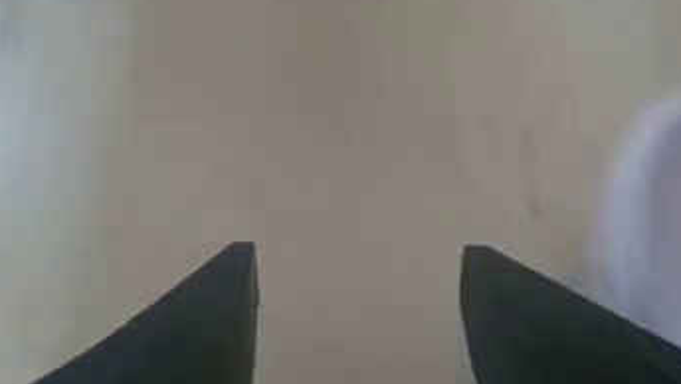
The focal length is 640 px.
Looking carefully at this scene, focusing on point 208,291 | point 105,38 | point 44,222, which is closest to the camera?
point 208,291

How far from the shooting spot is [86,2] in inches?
8.38

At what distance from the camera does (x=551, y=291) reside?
90 millimetres

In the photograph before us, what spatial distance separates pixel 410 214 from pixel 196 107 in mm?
71

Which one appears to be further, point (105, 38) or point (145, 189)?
point (105, 38)

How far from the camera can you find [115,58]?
0.651 ft

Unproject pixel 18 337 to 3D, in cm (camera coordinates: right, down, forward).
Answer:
(-8.7, 3.9, 16.8)

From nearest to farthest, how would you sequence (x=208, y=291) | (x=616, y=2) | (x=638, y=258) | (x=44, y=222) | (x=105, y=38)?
(x=208, y=291)
(x=638, y=258)
(x=616, y=2)
(x=44, y=222)
(x=105, y=38)

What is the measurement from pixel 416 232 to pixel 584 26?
0.066 metres

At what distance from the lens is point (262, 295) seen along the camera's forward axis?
0.155 meters

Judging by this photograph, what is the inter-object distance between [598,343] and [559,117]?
0.089m

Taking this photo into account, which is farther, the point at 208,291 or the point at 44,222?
the point at 44,222

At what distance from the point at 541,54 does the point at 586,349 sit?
0.104 metres

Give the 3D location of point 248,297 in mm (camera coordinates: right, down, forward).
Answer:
(-15, 17, 104)

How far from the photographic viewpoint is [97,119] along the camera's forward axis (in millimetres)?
191

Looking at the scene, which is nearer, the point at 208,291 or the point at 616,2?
the point at 208,291

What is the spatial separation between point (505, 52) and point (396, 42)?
0.093ft

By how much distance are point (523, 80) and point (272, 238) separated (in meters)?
0.073

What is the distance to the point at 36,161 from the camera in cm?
19.1

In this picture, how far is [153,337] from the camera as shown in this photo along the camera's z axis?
0.072 meters

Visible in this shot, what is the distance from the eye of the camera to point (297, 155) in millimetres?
168

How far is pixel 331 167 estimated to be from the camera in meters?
0.164

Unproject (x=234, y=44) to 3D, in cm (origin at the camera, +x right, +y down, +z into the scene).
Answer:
(-3.1, -4.4, 18.8)
